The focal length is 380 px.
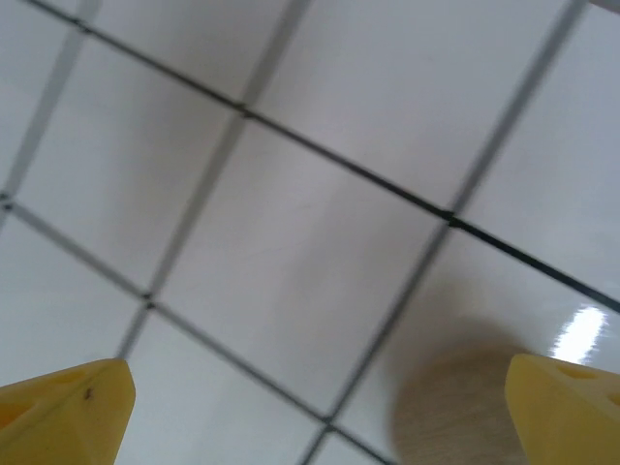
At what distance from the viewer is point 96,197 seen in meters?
0.190

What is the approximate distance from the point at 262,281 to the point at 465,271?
0.278 feet

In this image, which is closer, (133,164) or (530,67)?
(530,67)

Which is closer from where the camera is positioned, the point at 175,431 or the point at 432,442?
the point at 432,442

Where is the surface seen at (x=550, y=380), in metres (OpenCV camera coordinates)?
(0.049, 0.029, 0.076)

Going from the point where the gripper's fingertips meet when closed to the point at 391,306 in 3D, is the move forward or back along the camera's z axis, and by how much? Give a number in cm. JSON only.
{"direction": "forward", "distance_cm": 6.3}

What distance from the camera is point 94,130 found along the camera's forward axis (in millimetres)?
190

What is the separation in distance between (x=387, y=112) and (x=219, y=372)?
0.136 meters

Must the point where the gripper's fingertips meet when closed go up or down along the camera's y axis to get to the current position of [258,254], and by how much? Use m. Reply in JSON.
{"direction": "up", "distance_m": 0.027}

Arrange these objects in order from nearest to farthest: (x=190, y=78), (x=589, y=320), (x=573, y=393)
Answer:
(x=573, y=393) → (x=589, y=320) → (x=190, y=78)

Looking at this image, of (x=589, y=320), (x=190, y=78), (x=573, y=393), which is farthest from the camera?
(x=190, y=78)

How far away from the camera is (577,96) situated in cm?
14.0

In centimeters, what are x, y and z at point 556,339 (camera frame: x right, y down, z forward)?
(9.3, 3.9, 14.2)

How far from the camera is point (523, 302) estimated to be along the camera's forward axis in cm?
14.5

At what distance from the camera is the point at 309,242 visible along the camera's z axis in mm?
164

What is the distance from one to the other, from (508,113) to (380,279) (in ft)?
0.266

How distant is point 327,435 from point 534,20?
185 millimetres

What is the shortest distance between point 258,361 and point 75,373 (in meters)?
0.096

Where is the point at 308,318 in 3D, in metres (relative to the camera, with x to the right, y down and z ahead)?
(0.000, 0.035, 0.164)

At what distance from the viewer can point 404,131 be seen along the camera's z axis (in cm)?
15.5

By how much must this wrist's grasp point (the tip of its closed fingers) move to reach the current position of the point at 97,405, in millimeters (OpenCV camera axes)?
(-47, 1, -13)

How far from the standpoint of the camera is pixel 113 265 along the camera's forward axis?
187 millimetres

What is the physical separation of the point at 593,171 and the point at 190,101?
0.169 m

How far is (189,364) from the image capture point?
0.583 ft

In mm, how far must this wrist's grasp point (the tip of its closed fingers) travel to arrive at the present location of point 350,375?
73

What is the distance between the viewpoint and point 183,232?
0.178 meters
